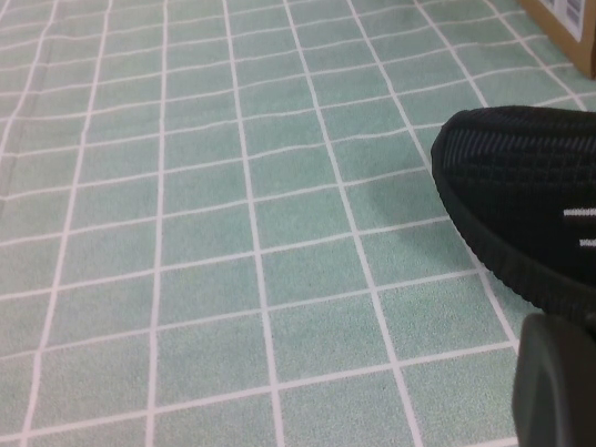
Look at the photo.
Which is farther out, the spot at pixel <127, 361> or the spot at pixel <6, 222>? The spot at pixel <6, 222>
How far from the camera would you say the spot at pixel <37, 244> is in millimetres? 339mm
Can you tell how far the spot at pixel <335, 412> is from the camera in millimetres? 247mm
